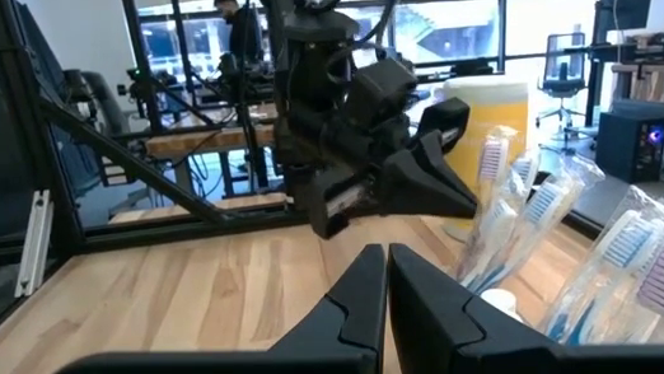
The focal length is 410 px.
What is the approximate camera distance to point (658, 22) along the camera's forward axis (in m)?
3.44

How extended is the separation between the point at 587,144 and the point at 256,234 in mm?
3812

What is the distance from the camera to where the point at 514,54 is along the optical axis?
4495 mm

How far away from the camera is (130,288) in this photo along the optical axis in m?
0.52

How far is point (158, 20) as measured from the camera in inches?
139.76

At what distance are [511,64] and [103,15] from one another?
4021mm

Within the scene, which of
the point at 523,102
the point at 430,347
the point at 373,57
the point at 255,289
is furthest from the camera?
the point at 255,289

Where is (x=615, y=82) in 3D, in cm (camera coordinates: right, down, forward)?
(241.4, -89.6, 340.0)

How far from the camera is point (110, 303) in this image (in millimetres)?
491

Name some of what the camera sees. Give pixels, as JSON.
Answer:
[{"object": "person", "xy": [243, 27]}]

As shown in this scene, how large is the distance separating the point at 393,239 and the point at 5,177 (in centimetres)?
213.4

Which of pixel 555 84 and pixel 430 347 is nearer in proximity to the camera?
pixel 430 347

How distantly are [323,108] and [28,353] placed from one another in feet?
1.24

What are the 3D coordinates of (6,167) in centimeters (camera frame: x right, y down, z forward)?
(-151.5, -9.1, 199.4)

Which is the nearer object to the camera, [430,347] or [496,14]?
[430,347]

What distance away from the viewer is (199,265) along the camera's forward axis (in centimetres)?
55.9

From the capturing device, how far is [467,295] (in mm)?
74

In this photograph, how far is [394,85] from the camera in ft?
1.03
